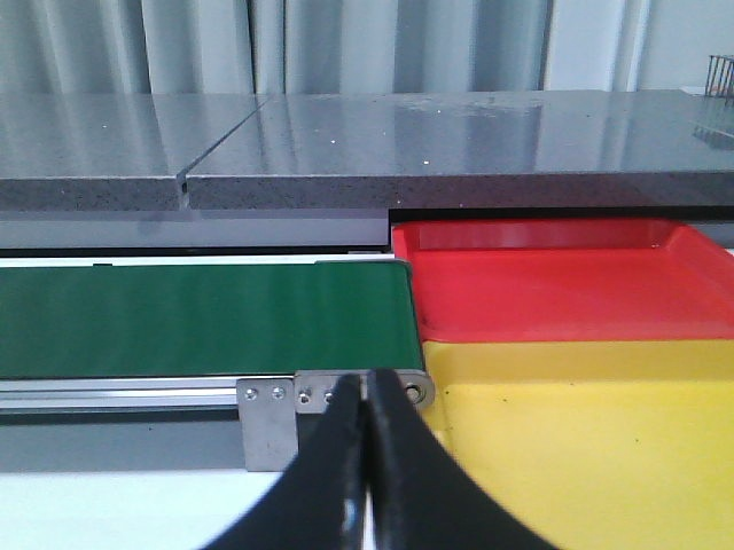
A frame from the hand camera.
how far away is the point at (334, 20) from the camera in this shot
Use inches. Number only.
46.1
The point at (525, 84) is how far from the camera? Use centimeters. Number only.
121.8
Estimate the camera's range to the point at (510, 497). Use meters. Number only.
0.327
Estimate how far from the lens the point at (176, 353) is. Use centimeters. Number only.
34.8
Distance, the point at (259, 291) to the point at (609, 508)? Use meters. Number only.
0.265
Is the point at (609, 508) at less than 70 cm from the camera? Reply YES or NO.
YES
